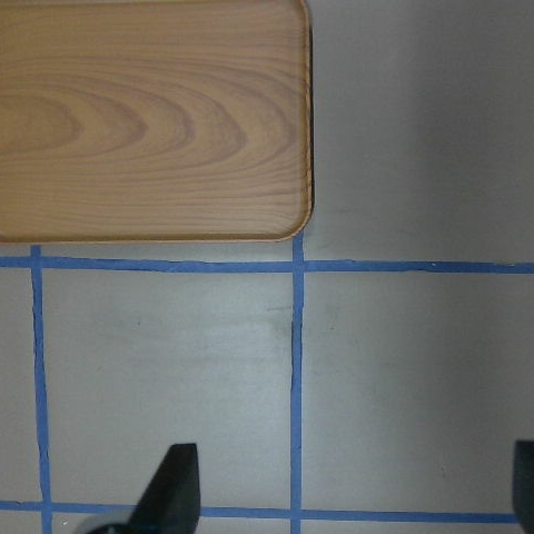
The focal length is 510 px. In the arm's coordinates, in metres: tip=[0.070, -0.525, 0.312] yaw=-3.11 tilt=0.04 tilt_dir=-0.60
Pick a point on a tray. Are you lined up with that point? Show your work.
Tray: pixel (127, 119)
Going straight down, the gripper lands at: (336, 302)
Gap right in the picture ≈ -0.186 m
Gap up in the picture ≈ 0.168 m
Picture right, in the arm's axes = (cos(yaw), sin(yaw)) = (cos(-3.11), sin(-3.11)) = (-1.000, -0.032)
Picture up, in the arm's axes = (-sin(yaw), cos(yaw)) = (0.032, -1.000)
Move = gap right × picture right + gap up × picture up = -0.186 × (-1.000, -0.032) + 0.168 × (0.032, -1.000) = (0.191, -0.162) m
Target = tip + move = (0.070, -0.525) + (0.191, -0.162) = (0.261, -0.687) m
Distance to move = √(0.191² + (-0.162)²) = 0.250 m
Lined up (within 0.02 m)? 0.250 ≥ 0.02, so no
